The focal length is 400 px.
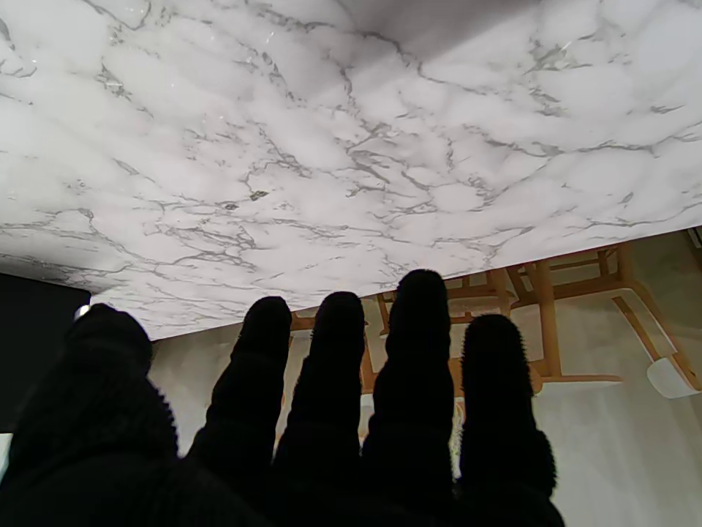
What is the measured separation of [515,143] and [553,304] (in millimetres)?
436

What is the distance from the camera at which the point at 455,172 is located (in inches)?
10.41

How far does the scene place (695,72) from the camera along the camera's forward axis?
20.5cm

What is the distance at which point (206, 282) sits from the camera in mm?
419

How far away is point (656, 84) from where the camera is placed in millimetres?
210

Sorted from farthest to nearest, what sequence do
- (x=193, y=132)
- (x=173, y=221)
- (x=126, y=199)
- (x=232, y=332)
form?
(x=232, y=332), (x=173, y=221), (x=126, y=199), (x=193, y=132)

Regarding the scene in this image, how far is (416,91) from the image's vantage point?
7.66 inches

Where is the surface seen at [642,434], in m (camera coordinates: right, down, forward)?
(0.355, 0.211, 0.524)

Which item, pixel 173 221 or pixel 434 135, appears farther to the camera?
pixel 173 221

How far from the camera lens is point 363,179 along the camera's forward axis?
26.1 centimetres

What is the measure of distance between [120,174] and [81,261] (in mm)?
165

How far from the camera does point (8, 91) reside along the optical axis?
0.159 meters

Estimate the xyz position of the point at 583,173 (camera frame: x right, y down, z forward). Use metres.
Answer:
(0.151, -0.058, 0.284)

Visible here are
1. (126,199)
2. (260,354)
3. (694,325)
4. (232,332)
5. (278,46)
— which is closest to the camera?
(260,354)

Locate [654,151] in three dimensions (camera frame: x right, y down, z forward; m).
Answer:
(0.182, -0.067, 0.267)

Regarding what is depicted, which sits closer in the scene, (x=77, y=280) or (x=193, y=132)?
(x=193, y=132)

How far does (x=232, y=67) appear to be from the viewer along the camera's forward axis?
166 millimetres

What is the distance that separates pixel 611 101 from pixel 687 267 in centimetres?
50.3

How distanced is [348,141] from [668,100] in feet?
0.527

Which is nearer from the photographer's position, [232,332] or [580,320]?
[580,320]

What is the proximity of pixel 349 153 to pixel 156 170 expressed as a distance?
0.370 feet

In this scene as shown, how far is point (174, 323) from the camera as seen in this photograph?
57.7cm

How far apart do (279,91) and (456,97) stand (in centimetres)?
8.5
